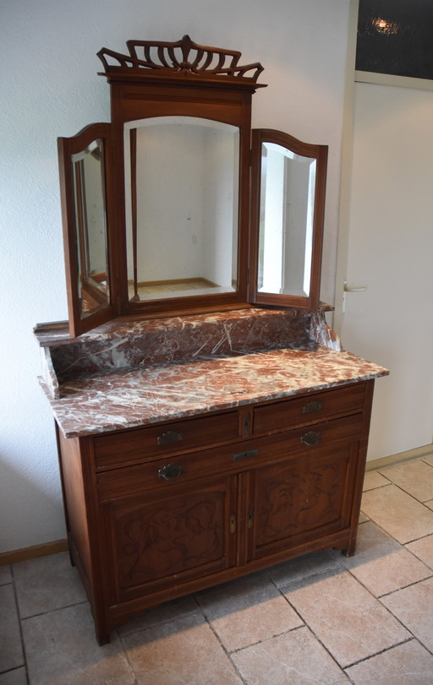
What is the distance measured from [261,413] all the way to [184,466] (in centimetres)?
32

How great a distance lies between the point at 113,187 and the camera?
6.17ft

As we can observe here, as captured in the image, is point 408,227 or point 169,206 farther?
point 408,227

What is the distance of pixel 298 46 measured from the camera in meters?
2.19

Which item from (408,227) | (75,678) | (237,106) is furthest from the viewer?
(408,227)

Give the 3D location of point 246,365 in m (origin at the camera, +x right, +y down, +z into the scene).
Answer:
(0.12, 0.09, 2.05)

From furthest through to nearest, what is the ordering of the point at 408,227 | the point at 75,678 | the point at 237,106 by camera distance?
1. the point at 408,227
2. the point at 237,106
3. the point at 75,678

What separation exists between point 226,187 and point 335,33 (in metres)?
0.88

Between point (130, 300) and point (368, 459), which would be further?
point (368, 459)

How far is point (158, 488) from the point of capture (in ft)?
5.65

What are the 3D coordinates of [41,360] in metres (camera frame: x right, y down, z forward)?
(-0.68, 0.07, 2.02)

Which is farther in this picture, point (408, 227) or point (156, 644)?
point (408, 227)

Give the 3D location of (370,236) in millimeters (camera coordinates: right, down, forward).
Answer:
(768, -531, 2600)

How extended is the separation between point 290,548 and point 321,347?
84 centimetres

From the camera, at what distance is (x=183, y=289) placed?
2.12 m

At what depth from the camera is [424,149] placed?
2.61 meters

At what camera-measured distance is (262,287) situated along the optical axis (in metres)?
2.22

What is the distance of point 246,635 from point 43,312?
1.40m

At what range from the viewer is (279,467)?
1948mm

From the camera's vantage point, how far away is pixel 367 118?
2.43 metres

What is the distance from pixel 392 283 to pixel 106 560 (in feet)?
6.34

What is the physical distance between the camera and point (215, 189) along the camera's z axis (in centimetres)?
207

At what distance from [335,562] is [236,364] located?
38.1 inches
